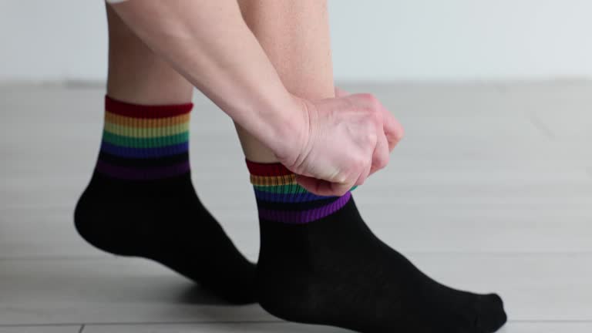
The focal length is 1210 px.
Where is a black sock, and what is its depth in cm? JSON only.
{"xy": [157, 202], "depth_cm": 120.1}
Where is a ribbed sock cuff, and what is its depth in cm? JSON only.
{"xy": [144, 140], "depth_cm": 118.7}
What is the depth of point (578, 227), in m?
1.453
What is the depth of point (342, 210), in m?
1.108
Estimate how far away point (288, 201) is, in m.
1.085
